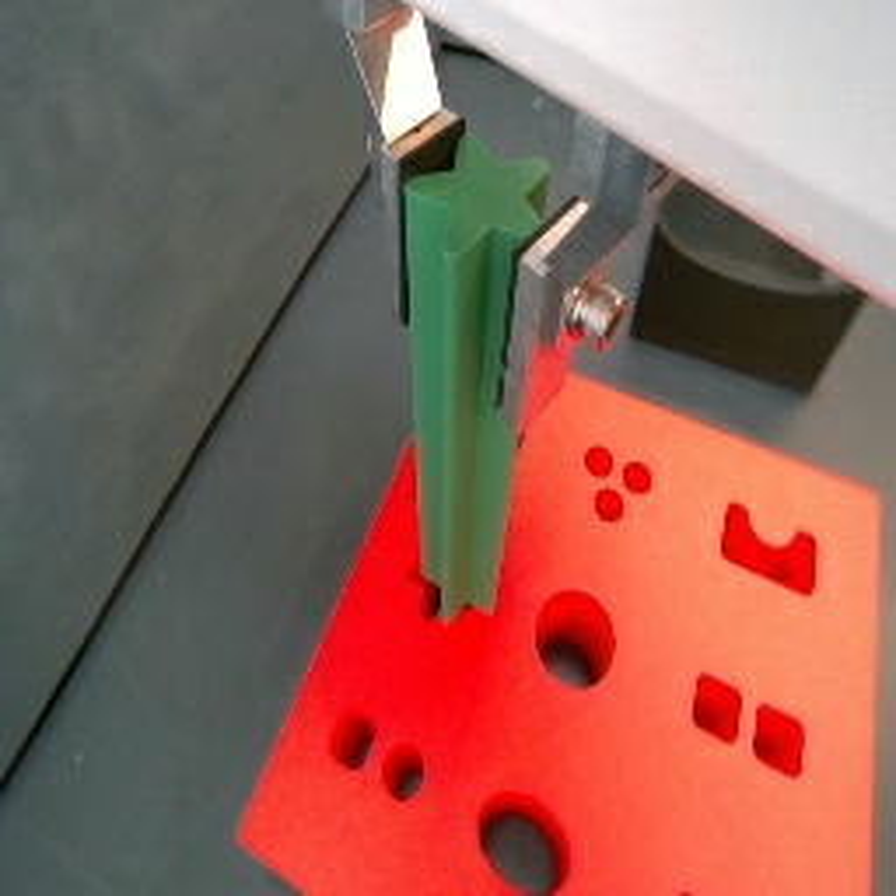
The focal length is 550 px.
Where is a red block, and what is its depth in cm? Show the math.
Location: (715, 740)
Endpoints: (327, 637), (873, 637)
Apparent span = 873 - 327 = 546 px
Real span: about 24.3 cm
Distance from the camera = focal length * real span / apparent span = 550 * 24.3 / 546 = 24.5 cm
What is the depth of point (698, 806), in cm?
21.4
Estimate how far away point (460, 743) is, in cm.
23.2
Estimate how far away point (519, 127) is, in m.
0.498
